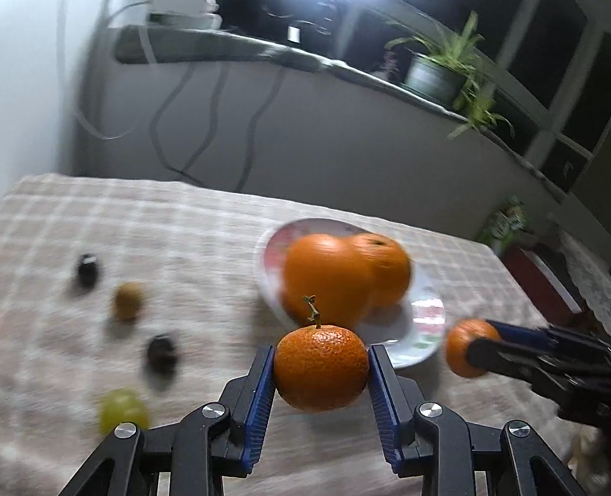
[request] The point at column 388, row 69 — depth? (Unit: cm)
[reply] 112.1 centimeters
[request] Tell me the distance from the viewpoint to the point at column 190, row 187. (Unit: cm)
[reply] 35.5 centimeters
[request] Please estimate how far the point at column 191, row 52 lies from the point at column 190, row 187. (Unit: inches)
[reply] 12.2 inches
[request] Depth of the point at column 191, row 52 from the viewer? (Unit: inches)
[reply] 17.5 inches
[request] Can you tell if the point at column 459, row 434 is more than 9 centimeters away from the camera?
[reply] no
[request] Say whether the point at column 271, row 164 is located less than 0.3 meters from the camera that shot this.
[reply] no
